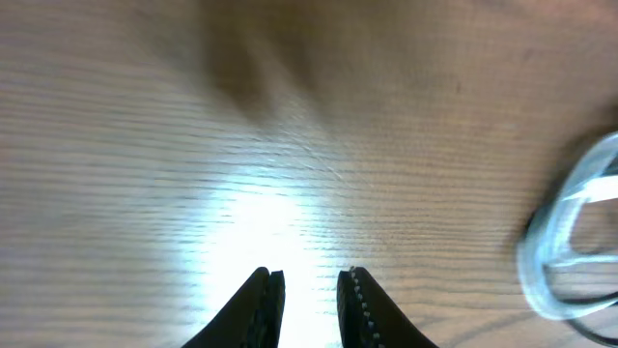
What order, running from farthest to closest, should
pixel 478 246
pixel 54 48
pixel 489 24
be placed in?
pixel 478 246
pixel 489 24
pixel 54 48

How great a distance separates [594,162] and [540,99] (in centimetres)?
6.1

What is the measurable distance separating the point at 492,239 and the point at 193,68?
0.619 feet

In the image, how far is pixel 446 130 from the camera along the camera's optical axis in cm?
15.8

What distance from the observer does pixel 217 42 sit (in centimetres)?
12.6

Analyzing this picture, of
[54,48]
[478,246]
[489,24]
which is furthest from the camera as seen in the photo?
[478,246]

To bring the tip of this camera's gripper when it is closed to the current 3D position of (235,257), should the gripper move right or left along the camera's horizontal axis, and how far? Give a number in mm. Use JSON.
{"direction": "left", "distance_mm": 38}

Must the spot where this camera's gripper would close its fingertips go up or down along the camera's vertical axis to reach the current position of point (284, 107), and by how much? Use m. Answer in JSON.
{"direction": "up", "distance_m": 0.063}

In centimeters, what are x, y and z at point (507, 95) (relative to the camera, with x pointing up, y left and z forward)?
(4.0, -9.9, 15.7)

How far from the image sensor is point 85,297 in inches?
6.12

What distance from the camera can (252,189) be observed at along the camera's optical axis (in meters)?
0.151

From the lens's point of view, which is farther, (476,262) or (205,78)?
(476,262)

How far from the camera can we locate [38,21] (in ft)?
0.373

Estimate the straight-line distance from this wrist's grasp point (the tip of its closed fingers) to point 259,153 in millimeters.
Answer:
70

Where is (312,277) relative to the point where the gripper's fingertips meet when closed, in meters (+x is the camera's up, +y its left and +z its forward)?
(-0.024, -0.002, 0.080)

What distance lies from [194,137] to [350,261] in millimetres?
105

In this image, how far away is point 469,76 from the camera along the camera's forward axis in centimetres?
15.0

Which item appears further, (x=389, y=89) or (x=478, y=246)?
(x=478, y=246)

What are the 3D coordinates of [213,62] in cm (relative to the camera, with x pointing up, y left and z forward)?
(4.6, 4.0, 12.8)

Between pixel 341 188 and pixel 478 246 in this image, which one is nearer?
pixel 341 188

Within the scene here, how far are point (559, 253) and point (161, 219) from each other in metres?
0.242

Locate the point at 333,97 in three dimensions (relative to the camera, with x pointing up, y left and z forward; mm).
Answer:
(35, -10, 142)

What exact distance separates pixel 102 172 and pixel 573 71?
23.2 centimetres

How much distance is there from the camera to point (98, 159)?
134 mm

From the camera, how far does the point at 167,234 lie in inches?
5.95

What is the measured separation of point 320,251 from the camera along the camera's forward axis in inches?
6.69

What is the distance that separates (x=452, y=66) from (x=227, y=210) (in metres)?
0.127
